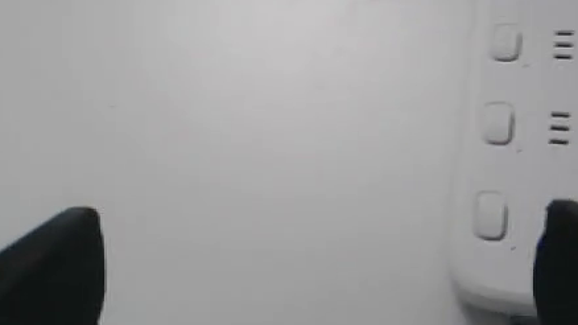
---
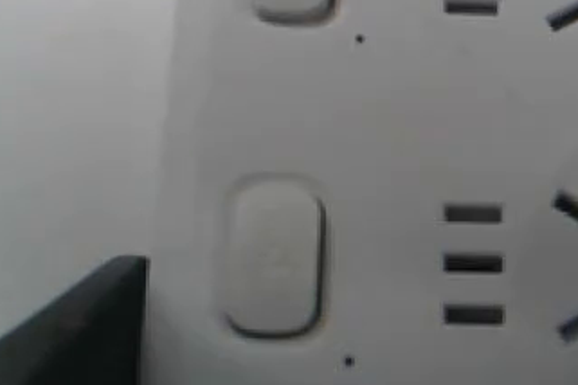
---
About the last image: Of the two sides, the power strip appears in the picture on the right.
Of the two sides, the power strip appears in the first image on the right.
